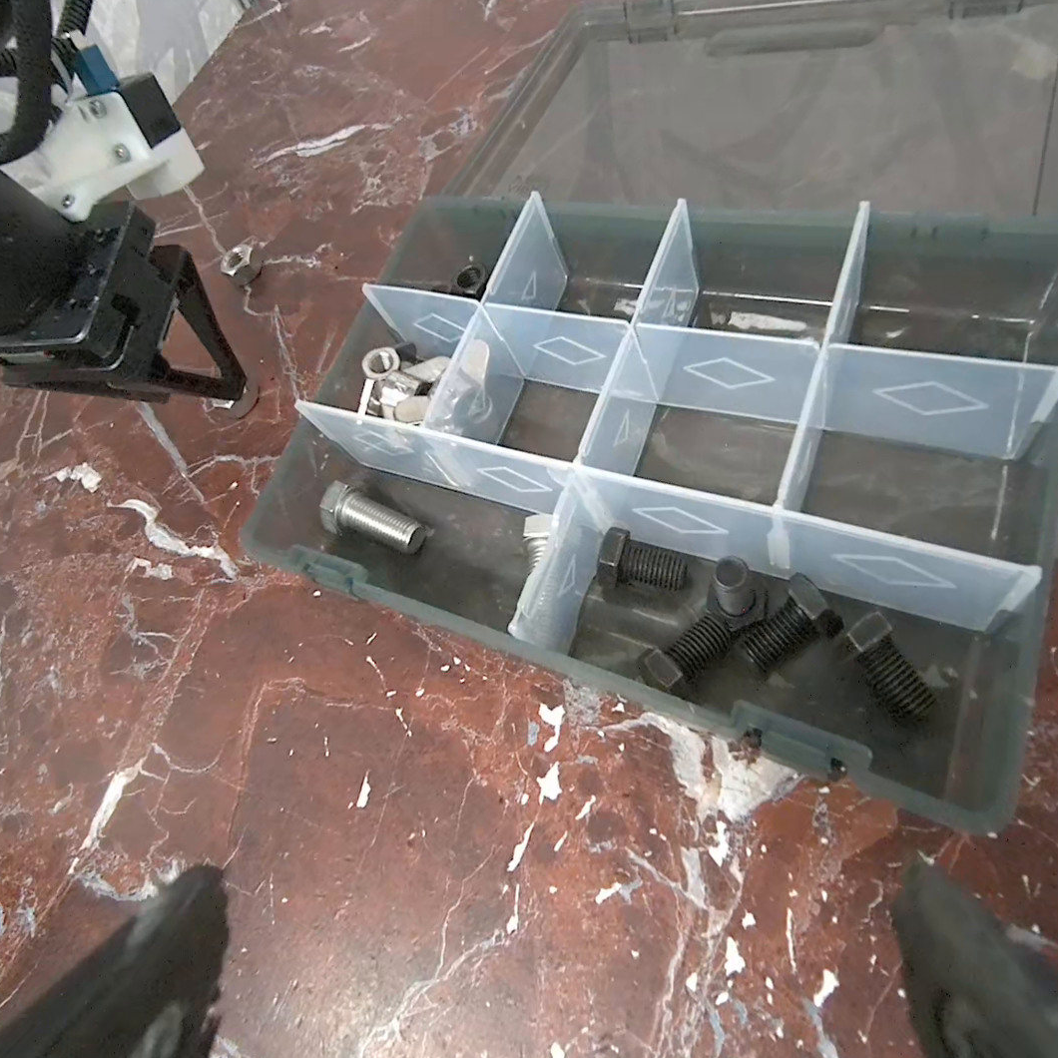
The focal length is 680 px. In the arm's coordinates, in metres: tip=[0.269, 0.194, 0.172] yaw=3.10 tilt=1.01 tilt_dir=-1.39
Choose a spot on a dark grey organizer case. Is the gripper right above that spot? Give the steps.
Dark grey organizer case: at (714, 265)
Where the gripper would land: (704, 903)
Error right in the image ~ 0.038 m
Error up in the image ~ 0.245 m
Image right, in the arm's axes = (cos(yaw), sin(yaw)) = (cos(3.10), sin(3.10)) = (-0.999, 0.042)
Image up, in the arm's axes = (-sin(yaw), cos(yaw)) = (-0.042, -0.999)
Move = error right * image right + error up * image up = 0.038 * (-0.999, 0.042) + 0.245 * (-0.042, -0.999) = (-0.048, -0.243) m
Goal = tip + move = (0.269, 0.194) + (-0.048, -0.243) = (0.221, -0.049) m
Distance to move = sqrt((-0.048)**2 + (-0.243)**2) = 0.248 m
Lined up (within 0.02 m)? 0.248 >= 0.02, so no
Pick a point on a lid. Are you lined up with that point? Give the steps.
Lid: at (907, 87)
Where the gripper would land: (704, 903)
Error right in the image ~ 0.146 m
Error up in the image ~ 0.343 m
Image right, in the arm's axes = (cos(yaw), sin(yaw)) = (cos(3.10), sin(3.10)) = (-0.999, 0.042)
Image up, in the arm's axes = (-sin(yaw), cos(yaw)) = (-0.042, -0.999)
Move = error right * image right + error up * image up = 0.146 * (-0.999, 0.042) + 0.343 * (-0.042, -0.999) = (-0.160, -0.337) m
Goal = tip + move = (0.269, 0.194) + (-0.160, -0.337) = (0.109, -0.143) m
Distance to move = sqrt((-0.160)**2 + (-0.337)**2) = 0.373 m
Lined up (within 0.02 m)? 0.373 >= 0.02, so no
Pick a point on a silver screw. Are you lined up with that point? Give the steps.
Silver screw: at (348, 511)
Where the gripper would land: (704, 903)
Error right in the image ~ -0.148 m
Error up in the image ~ 0.158 m
Image right, in the arm's axes = (cos(yaw), sin(yaw)) = (cos(3.10), sin(3.10)) = (-0.999, 0.042)
Image up, in the arm's axes = (-sin(yaw), cos(yaw)) = (-0.042, -0.999)
Move = error right * image right + error up * image up = -0.148 * (-0.999, 0.042) + 0.158 * (-0.042, -0.999) = (0.141, -0.164) m
Goal = tip + move = (0.269, 0.194) + (0.141, -0.164) = (0.410, 0.030) m
Distance to move = sqrt(0.141**2 + (-0.164)**2) = 0.216 m
Lined up (within 0.02 m)? 0.216 >= 0.02, so no
